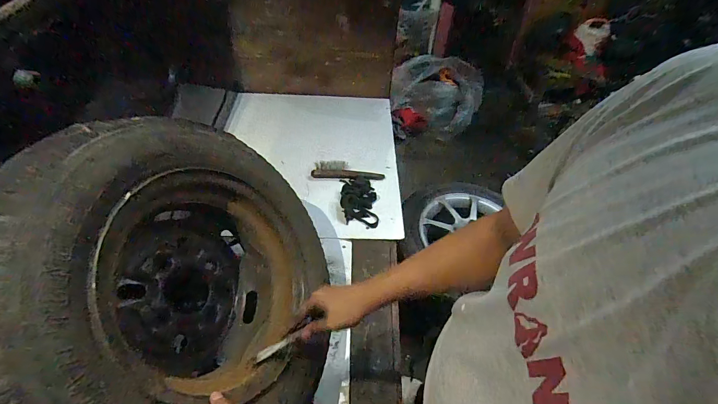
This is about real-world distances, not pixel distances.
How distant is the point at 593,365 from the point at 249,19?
105.0 centimetres

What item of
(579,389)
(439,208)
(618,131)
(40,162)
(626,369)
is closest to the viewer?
(626,369)

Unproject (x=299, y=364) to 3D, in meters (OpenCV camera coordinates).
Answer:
(-0.094, 0.256, 0.532)

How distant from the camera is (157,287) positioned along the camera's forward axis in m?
0.505

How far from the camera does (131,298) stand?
0.473 m

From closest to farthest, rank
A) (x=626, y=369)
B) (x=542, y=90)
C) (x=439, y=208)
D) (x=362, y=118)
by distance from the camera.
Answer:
(x=626, y=369), (x=362, y=118), (x=439, y=208), (x=542, y=90)

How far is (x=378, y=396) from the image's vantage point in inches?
24.41

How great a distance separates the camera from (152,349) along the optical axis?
0.474 m

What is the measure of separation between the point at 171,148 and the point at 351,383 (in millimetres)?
510

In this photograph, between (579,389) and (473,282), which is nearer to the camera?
(579,389)

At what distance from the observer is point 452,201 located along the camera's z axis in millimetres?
1308

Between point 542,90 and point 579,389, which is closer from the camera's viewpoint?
point 579,389

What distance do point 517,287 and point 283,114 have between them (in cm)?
98.1

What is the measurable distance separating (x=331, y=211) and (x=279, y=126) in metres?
0.379

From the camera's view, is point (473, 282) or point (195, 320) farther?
point (195, 320)

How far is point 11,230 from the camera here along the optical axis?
305mm

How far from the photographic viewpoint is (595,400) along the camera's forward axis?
176 millimetres

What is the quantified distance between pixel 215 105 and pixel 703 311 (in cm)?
110.8

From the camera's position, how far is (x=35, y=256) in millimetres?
309

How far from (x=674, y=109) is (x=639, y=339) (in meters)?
0.138

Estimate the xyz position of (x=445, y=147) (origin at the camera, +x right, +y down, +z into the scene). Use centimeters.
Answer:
(52.4, -32.8, 205.2)

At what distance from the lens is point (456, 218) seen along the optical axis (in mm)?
1274

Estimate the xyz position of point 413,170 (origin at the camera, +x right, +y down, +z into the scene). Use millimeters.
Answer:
(349, -198, 2161)
